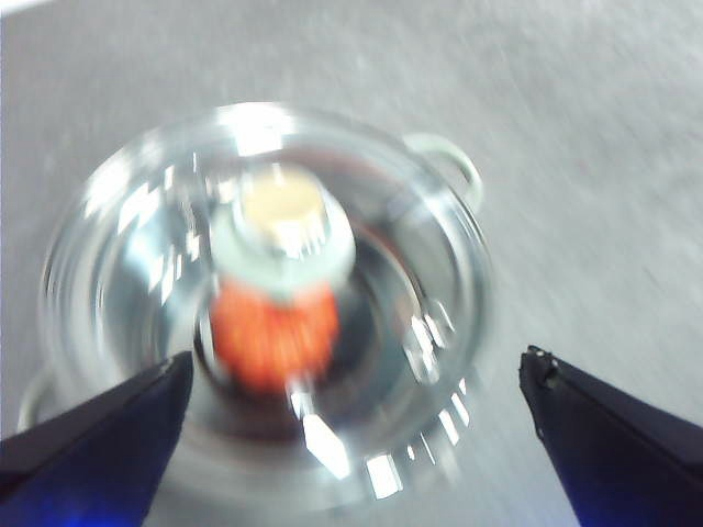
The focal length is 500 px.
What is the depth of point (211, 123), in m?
0.324
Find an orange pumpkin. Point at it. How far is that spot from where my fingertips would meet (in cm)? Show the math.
Where the fingertips would meet: pixel (359, 364), depth ~ 13.3 cm
Orange pumpkin: pixel (269, 336), depth ~ 30.0 cm
Forward = object depth - fingertip depth = 30.0 - 13.3 = 16.7 cm
Right of the fingertips ~ -5.4 cm
Down from the fingertips ~ 1.7 cm
Straight-line distance = sqrt(forward**2 + right**2 + down**2) = sqrt(16.7**2 + (-5.4)**2 + 1.7**2) = 17.6 cm
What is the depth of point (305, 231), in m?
0.233
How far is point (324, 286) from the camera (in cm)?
25.2
